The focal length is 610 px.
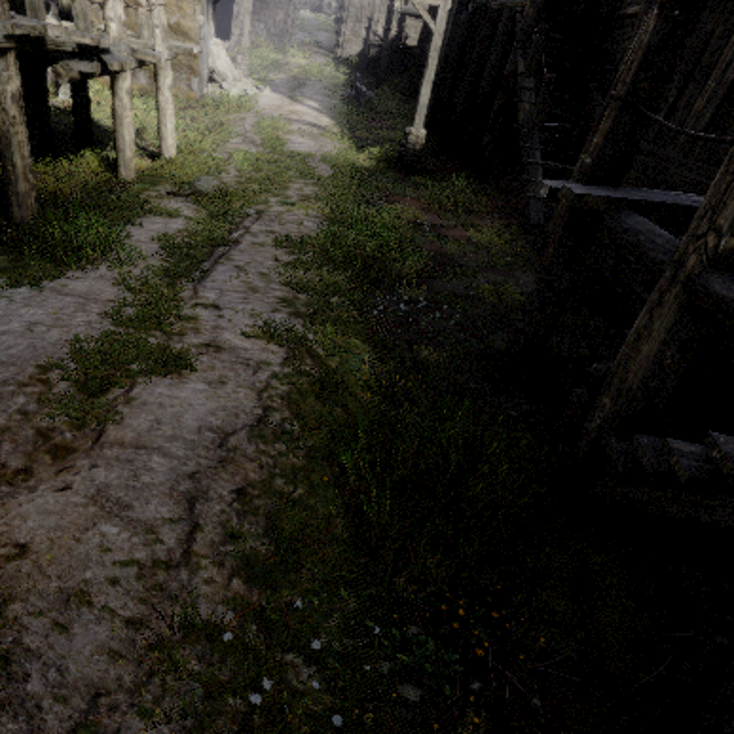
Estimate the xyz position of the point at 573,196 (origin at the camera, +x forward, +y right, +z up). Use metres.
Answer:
(5.70, 1.86, 1.57)

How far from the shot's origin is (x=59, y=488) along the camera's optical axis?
4.07 meters

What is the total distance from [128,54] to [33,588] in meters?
11.6

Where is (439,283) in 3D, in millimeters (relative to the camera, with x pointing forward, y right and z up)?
(10256, 1154, 1415)

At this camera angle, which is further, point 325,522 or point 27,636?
point 325,522

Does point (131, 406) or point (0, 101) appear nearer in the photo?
point (131, 406)

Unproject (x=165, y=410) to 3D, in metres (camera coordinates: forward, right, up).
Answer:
(5.10, -1.75, -0.37)

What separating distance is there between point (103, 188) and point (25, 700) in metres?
11.0

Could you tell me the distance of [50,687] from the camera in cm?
291

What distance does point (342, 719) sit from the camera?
307cm

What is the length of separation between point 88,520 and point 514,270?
30.7 ft

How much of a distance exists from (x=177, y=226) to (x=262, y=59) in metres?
32.7

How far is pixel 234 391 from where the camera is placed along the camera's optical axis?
18.3 feet

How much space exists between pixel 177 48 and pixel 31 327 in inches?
424

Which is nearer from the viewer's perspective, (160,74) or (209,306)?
(209,306)

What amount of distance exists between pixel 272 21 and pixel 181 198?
3849 cm

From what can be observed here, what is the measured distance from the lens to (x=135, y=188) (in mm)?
11797

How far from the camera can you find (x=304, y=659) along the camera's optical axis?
345 centimetres

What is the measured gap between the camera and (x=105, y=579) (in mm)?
3519

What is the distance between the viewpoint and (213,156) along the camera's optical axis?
47.9ft

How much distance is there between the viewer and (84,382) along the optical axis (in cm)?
526

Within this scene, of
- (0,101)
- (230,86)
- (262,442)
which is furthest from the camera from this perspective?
(230,86)

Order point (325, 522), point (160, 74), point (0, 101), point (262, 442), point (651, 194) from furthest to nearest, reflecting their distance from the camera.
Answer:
point (160, 74), point (0, 101), point (651, 194), point (262, 442), point (325, 522)
